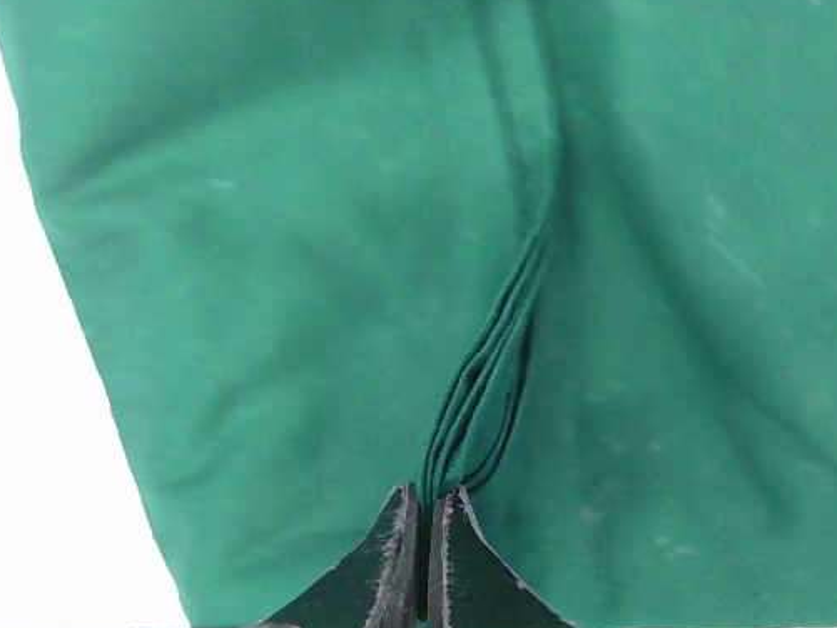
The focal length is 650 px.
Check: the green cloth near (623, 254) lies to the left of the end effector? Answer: no
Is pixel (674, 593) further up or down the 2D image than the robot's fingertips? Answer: down
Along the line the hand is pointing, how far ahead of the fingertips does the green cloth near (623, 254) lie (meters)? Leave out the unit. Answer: 0.05
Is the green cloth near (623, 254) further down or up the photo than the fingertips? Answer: up
